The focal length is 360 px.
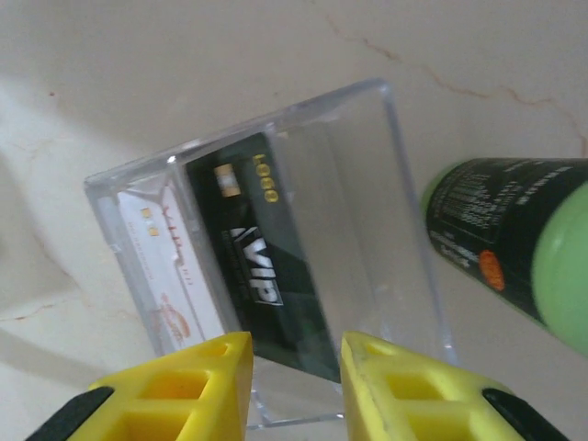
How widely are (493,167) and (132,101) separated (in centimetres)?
14.7

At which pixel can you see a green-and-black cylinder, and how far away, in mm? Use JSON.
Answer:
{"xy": [514, 238], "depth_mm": 93}

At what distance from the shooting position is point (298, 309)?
11.6cm

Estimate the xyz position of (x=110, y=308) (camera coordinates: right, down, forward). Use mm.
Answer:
(-87, 42, 173)

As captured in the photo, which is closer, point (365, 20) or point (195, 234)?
point (195, 234)

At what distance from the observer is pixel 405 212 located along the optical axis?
0.533 ft

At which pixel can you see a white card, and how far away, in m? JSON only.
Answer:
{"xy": [171, 266], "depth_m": 0.137}

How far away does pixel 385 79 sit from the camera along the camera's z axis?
0.152 m

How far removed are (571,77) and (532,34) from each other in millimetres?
25

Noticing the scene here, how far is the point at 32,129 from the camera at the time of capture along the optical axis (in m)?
0.158

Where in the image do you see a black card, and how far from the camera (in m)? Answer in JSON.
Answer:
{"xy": [266, 276], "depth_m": 0.117}

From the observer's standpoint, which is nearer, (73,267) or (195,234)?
(195,234)

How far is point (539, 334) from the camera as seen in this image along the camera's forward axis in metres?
0.173

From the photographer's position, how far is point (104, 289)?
0.171 m

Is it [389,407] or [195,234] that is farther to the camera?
[195,234]

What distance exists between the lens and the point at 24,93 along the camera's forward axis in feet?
0.510

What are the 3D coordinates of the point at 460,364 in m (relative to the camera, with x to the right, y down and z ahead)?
(0.083, 0.071, 0.177)

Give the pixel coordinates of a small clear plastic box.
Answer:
(367, 183)

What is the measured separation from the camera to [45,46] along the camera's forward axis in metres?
0.152

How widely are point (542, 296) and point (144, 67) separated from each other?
0.162 metres
